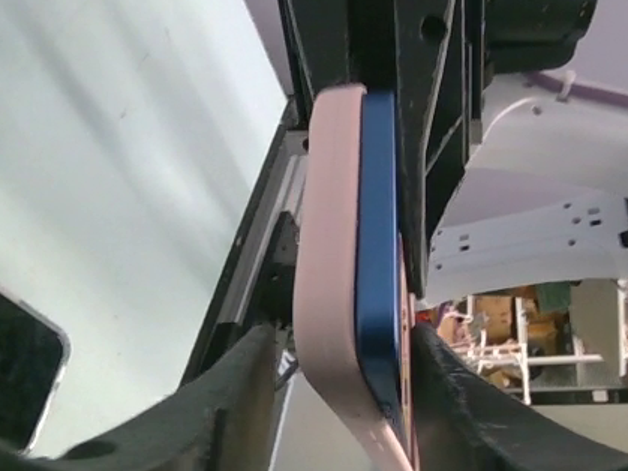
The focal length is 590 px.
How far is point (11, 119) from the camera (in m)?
0.322
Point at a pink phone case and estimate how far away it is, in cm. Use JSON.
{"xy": [322, 300], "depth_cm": 11.1}
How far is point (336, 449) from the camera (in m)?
0.739
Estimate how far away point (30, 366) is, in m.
0.309
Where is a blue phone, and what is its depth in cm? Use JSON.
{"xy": [379, 251], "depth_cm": 11.6}
